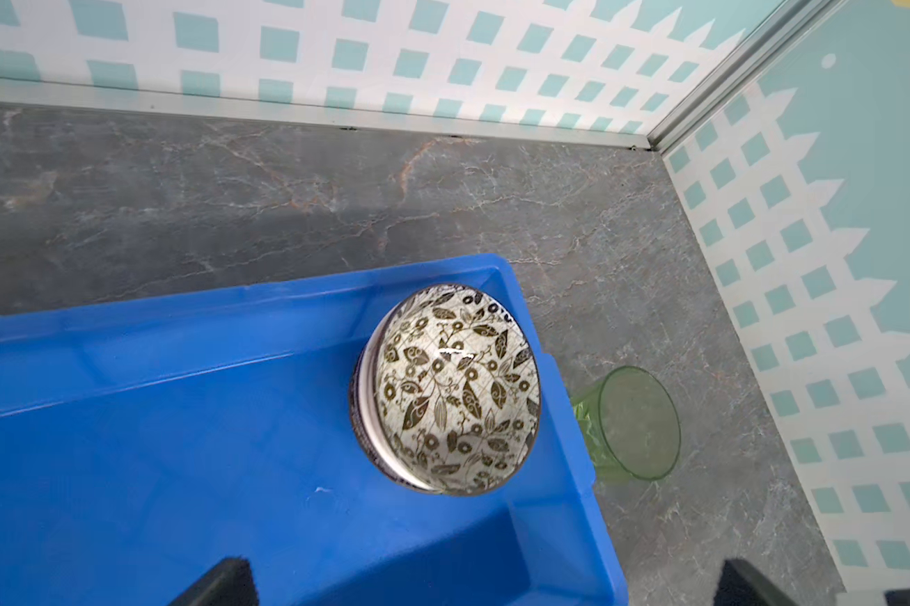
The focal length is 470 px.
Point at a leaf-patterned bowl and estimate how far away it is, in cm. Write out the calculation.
Position in the image: (447, 396)
Opposite edges: (351, 389), (539, 389)
Size in the image = 539 - 351 = 188 px
Actual size: about 12.0 cm
Distance = focal length * actual size / size in the image = 470 * 12.0 / 188 = 30.0 cm
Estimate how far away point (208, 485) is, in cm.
29.5
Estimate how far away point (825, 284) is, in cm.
56.3
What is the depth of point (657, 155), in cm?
66.7
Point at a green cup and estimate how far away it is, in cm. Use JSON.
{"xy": [623, 408], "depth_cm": 35.8}
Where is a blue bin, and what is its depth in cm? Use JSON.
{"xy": [43, 463], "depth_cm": 26.4}
